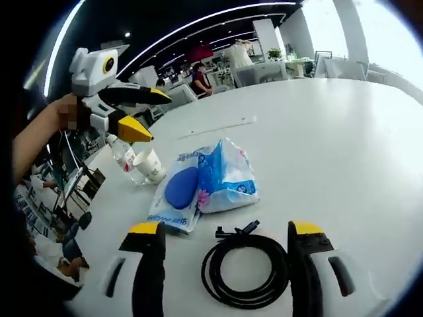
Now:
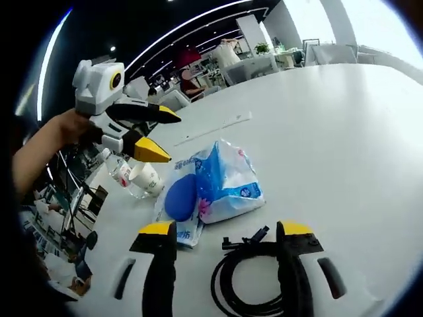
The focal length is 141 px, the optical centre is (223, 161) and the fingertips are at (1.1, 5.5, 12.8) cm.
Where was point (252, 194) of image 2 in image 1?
[248, 191]
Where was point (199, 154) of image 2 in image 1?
[203, 149]
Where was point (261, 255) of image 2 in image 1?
[250, 246]
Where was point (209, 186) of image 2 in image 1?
[209, 179]
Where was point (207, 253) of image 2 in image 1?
[201, 239]
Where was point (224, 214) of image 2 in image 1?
[221, 206]
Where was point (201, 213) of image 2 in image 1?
[200, 203]
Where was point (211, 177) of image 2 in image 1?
[213, 171]
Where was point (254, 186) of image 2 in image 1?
[250, 184]
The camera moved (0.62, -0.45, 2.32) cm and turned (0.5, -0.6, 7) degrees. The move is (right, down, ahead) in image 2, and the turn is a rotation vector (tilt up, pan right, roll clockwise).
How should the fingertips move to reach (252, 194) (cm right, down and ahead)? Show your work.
In image 1: (248, 191)
Lens distortion: small
Without the rotation = (248, 191) rotated by (-0.5, 0.6, -7) degrees = (253, 189)
Disparity in y = 189 - 194 = -5 px, too small to triangulate
Depth ≈ 19.7 cm
Right of the camera ≈ 4.3 cm
Down from the camera ≈ 4.8 cm
Offset = (right, down, depth) - fingertips = (4.3, 4.8, 19.7) - (1.1, 5.5, 12.8) = (3.2, -0.7, 6.9) cm
Would the fingertips close on that exact spot? no
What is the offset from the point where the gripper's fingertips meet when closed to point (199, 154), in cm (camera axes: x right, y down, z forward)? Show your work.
In image 1: (203, 149)
Lens distortion: small
Without the rotation = (203, 149) rotated by (-0.5, 0.6, -7) degrees = (203, 153)
Disparity in x = 203 - 199 = 4 px, too small to triangulate
Depth ≈ 33.2 cm
Right of the camera = (x - centre x) · depth / focal length = (199 - 223) · 33.2 / 141 = -5.7 cm
Down from the camera = (y - centre y) · depth / focal length = (154 - 161) · 33.2 / 141 = -1.6 cm
Offset = (right, down, depth) - fingertips = (-5.7, -1.6, 33.2) - (1.1, 5.5, 12.8) = (-6.8, -7.1, 20.4) cm
Would the fingertips close on that exact spot? no
